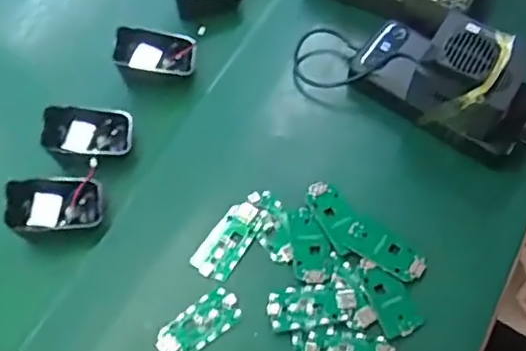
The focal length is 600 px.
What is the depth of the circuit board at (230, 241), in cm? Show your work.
Opposite edges: (254, 205), (202, 275)
Actual size ≈ 6.9 cm
Size in pixels = √((254 - 202)² + (275 - 205)²) = 87 px
Depth = focal length × actual size / size in pixels = 600 × 6.9 / 87 = 47.6 cm
